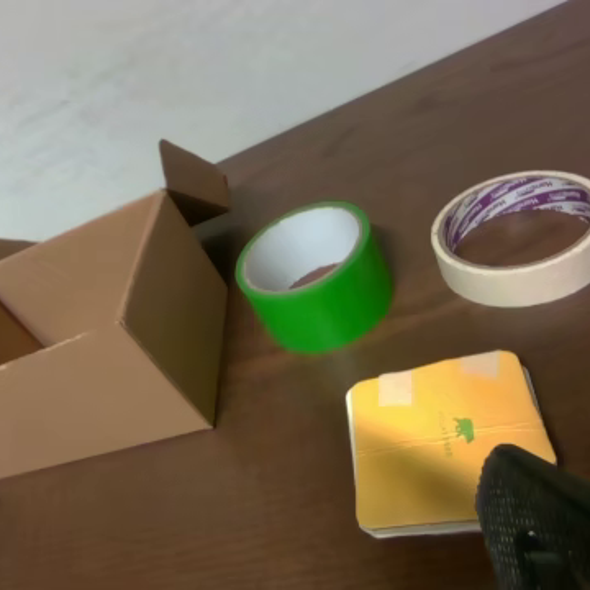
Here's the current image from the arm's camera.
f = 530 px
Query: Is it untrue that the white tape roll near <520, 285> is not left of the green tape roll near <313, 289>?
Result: no
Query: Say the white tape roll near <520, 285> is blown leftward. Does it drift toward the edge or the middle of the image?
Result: the middle
